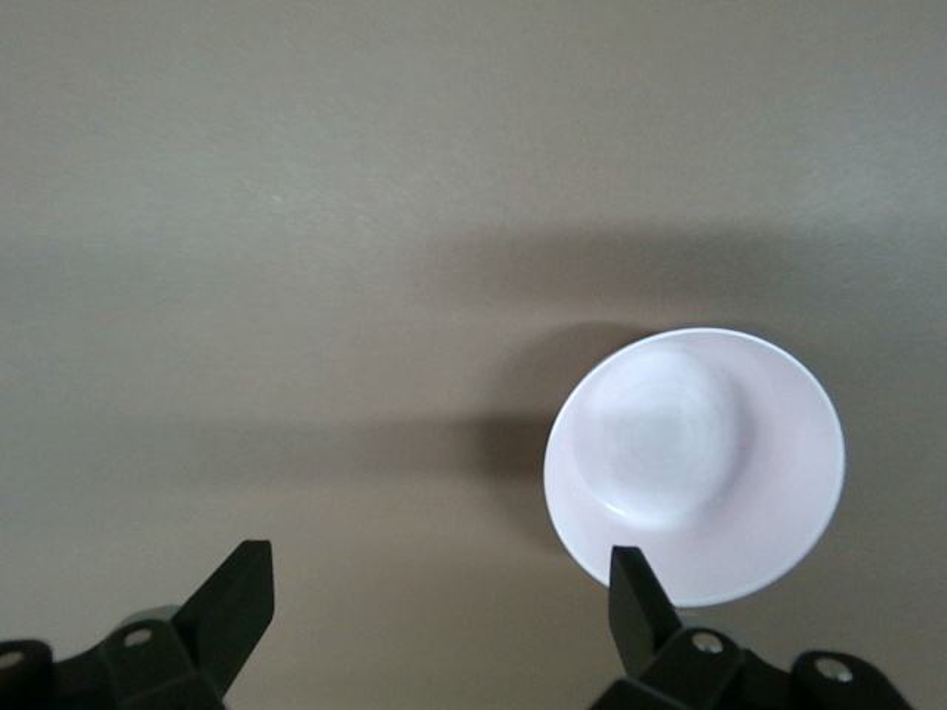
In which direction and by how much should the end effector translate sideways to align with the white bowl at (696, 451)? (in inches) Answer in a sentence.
The left-right offset of the white bowl with respect to the end effector is 4.4 inches to the right.

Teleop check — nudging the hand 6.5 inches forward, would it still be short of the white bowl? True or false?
False.

